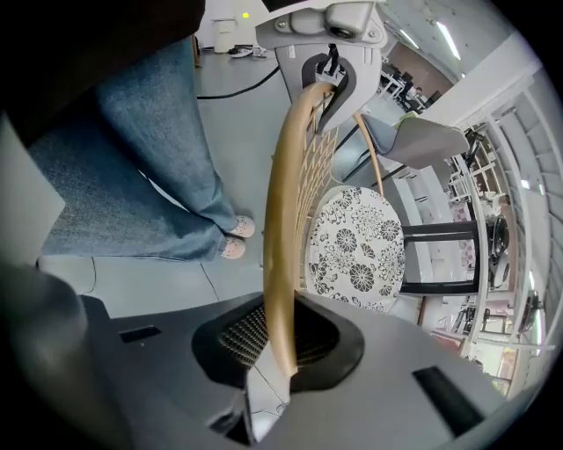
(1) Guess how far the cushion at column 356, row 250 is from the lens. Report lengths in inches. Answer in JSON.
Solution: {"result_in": 14.9}
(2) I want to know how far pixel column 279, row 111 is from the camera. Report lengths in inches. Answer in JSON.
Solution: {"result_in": 42.8}
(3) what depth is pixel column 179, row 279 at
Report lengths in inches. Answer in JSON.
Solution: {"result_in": 26.9}
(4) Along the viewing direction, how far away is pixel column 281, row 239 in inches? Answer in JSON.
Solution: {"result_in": 2.7}
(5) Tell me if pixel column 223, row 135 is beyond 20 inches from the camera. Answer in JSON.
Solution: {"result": true}
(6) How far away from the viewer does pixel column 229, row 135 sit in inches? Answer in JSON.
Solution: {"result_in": 36.1}
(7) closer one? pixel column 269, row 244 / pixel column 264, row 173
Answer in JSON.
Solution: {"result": "pixel column 269, row 244"}
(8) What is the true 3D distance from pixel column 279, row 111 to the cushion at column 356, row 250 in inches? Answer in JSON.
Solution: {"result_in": 56.7}
